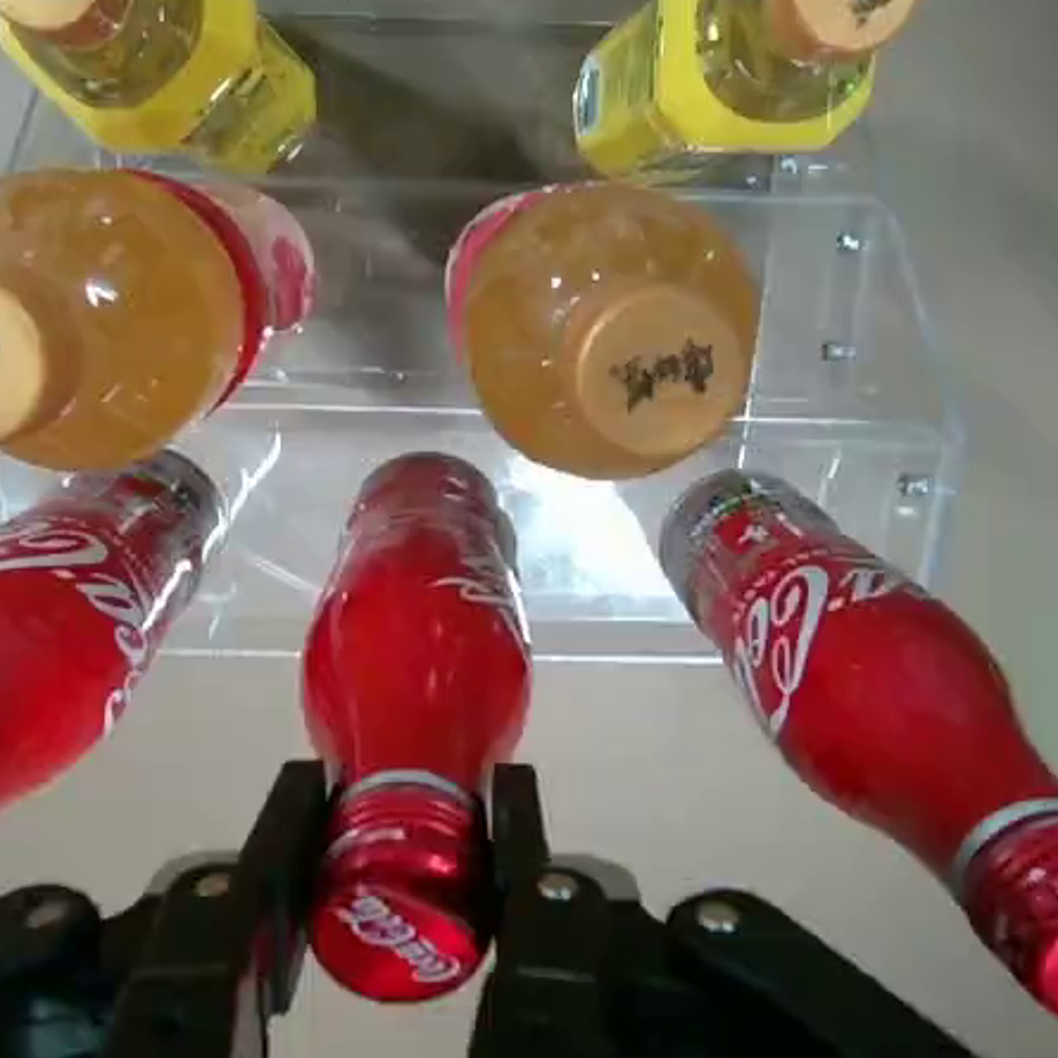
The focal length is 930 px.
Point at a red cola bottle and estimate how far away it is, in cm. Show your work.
Location: (871, 685)
Edge pixels: (859, 816), (1002, 673)
Size in pixels = sqrt((1002 - 859)^2 + (816 - 673)^2) = 202 px
Physical size: about 4.2 cm
Distance from the camera = focal length * physical size / size in pixels = 930 * 4.2 / 202 = 19.3 cm
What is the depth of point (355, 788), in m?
0.145
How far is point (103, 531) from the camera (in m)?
0.226
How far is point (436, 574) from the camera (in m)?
0.200
